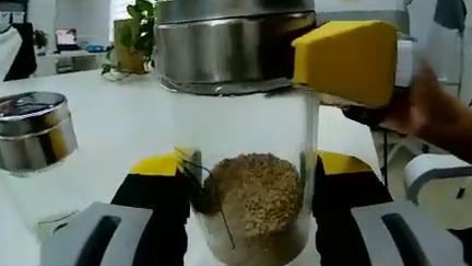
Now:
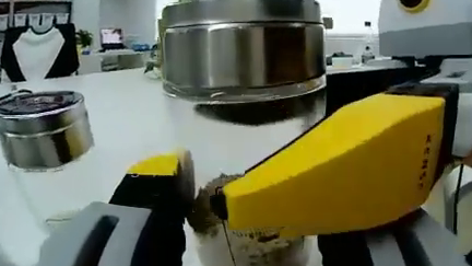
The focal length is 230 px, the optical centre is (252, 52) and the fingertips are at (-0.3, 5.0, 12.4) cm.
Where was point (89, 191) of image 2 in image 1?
[78, 191]
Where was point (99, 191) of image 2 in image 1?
[88, 191]
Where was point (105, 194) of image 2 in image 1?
[97, 194]
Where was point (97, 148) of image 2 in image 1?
[81, 148]
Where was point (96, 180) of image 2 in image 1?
[84, 180]
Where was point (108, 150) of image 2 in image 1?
[92, 150]
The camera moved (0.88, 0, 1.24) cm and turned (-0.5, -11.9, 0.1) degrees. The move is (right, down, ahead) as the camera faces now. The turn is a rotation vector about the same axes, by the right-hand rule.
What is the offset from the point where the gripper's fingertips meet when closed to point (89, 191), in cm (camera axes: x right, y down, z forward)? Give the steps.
Same point in image 1: (78, 191)
Lens distortion: too large to triangulate
Estimated depth ≈ 15.9 cm
Right of the camera ≈ -16.7 cm
Down from the camera ≈ 14.2 cm
From the fingertips = (right, down, depth) − fingertips = (-16.7, 14.2, 15.9) − (-0.3, 5.0, 12.4) = (-16.4, 9.2, 3.5) cm
Would the fingertips close on that exact spot? no
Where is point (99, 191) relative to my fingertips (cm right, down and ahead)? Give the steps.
Same point in image 1: (88, 191)
Lens distortion: too large to triangulate
Estimated depth ≈ 16.5 cm
Right of the camera ≈ -15.6 cm
Down from the camera ≈ 14.1 cm
From the fingertips = (right, down, depth) − fingertips = (-15.6, 14.1, 16.5) − (-0.3, 5.0, 12.4) = (-15.3, 9.1, 4.1) cm
Would the fingertips close on that exact spot? no
